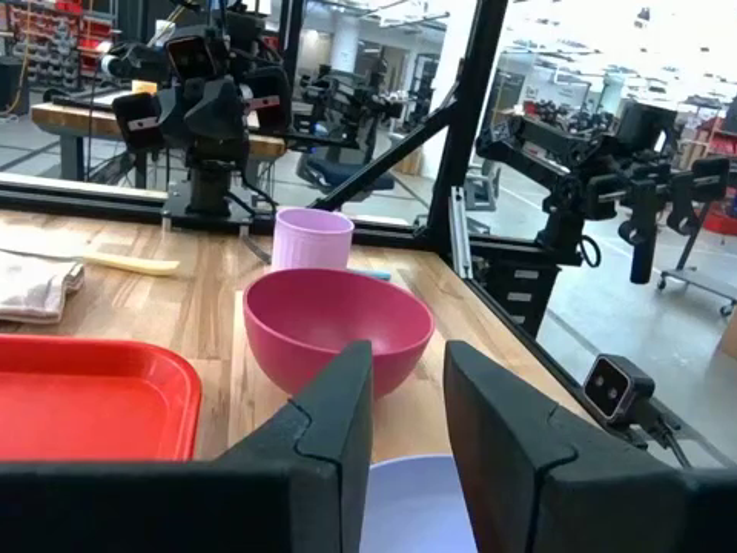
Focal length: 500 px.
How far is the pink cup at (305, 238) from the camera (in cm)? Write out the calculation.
Real span ≈ 8.5 cm
Endpoints: (274, 238), (350, 238)
Span in the image = 350 - 274 = 76 px
Depth = focal length * real span / span in the image = 500 * 8.5 / 76 = 55.9 cm
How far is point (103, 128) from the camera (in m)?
1.597
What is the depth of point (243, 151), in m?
0.709
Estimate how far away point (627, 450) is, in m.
0.061
